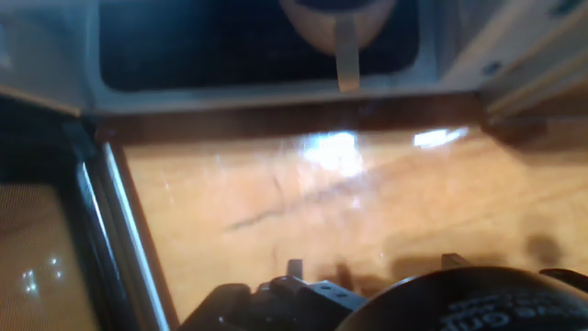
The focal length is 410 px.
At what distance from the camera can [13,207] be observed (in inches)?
11.16

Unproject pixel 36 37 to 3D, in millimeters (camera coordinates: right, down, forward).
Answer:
(-195, -96, 308)

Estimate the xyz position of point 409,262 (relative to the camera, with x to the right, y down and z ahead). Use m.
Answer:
(0.100, 0.087, 0.380)

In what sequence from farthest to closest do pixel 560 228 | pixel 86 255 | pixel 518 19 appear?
pixel 560 228, pixel 86 255, pixel 518 19

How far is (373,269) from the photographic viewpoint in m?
0.38

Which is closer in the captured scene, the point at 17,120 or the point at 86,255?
the point at 17,120

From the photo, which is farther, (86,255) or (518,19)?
(86,255)

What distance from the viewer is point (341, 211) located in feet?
1.28

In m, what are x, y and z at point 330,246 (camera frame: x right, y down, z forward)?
(0.029, 0.075, 0.390)

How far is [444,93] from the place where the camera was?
0.38 m

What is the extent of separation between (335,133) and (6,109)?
0.26 meters

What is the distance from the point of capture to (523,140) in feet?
1.22

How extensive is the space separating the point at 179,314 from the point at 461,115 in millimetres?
327

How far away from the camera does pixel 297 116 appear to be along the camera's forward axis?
39.8 cm

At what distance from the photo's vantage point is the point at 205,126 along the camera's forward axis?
41.0 cm

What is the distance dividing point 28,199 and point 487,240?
1.220 feet

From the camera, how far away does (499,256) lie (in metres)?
0.37

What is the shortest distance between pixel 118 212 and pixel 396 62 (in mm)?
275

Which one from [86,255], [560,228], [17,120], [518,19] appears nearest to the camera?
[518,19]

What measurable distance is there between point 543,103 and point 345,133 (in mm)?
166

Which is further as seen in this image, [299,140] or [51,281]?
[299,140]

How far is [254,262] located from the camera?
1.308ft

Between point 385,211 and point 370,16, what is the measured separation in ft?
0.62
